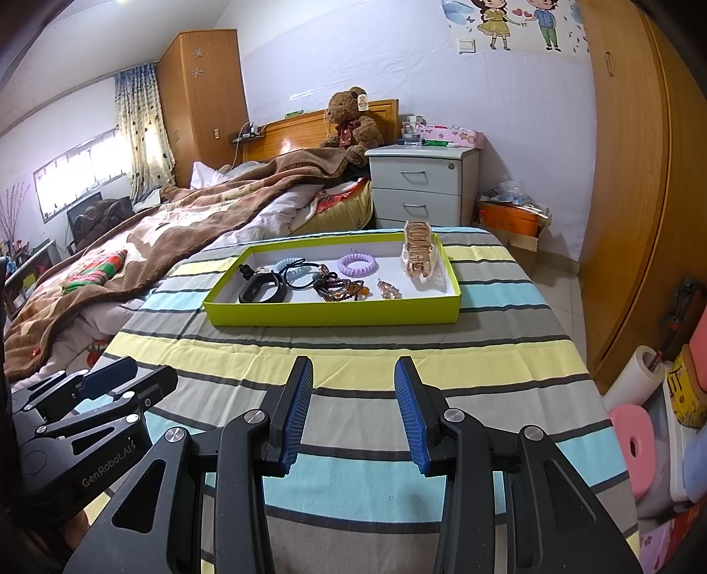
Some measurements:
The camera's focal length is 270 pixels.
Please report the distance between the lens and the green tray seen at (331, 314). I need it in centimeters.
26.2
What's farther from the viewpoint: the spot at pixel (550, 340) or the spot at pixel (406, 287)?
spot at pixel (406, 287)
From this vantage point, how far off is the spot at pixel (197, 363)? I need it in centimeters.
24.7
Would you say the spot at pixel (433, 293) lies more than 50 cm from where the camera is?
no
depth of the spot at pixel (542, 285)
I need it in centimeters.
106.8
